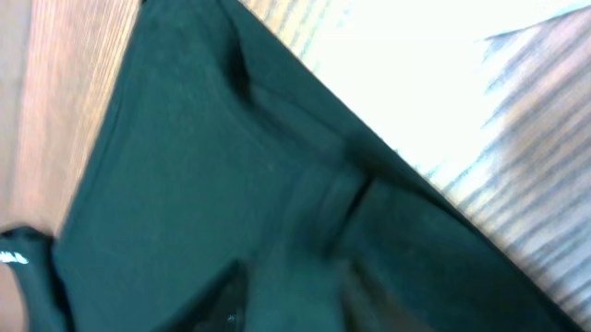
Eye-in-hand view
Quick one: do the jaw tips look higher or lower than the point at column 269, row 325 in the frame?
The jaw tips are higher in the frame.
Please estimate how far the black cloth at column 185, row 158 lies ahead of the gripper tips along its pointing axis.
12.5 cm from the fingertips.
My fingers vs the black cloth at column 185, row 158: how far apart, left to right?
About 7.8 cm to the left, I think.
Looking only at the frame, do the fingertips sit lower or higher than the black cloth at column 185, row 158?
The fingertips are lower in the frame.
